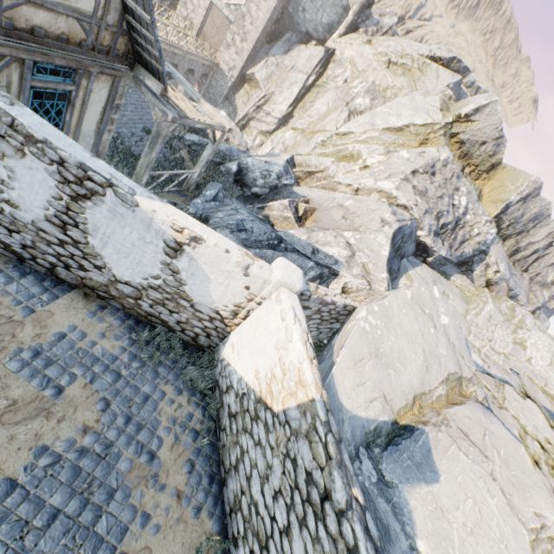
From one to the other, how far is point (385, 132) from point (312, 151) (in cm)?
560

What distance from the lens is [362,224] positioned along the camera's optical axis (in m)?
10.9

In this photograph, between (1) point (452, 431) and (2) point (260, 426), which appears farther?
(1) point (452, 431)

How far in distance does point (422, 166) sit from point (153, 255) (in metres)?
13.7

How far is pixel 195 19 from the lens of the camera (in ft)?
98.9

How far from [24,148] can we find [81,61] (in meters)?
2.54

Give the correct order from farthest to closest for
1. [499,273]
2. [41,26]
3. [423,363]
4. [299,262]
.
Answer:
[499,273] → [299,262] → [423,363] → [41,26]

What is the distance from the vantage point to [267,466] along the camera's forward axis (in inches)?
187

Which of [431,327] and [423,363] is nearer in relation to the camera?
[423,363]

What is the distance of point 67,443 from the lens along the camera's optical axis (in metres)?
4.48

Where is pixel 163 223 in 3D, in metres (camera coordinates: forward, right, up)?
(4.98, -2.05, 0.96)

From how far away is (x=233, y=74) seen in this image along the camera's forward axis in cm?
3158

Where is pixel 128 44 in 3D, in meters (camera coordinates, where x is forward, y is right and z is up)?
(6.23, -3.34, 5.23)

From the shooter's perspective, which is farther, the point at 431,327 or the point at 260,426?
the point at 431,327

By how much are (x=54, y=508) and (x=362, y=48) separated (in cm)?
3683

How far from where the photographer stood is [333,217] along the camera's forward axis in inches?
460

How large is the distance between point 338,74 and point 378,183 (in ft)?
76.6

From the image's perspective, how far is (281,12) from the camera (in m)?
29.8

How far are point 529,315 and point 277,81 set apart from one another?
102 feet

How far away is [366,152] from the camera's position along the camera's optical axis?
14.7 m

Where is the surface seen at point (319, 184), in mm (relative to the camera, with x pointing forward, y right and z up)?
(14094, 2180, 4691)

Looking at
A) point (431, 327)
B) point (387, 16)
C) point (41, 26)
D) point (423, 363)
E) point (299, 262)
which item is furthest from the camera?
point (387, 16)

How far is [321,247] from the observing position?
379 inches
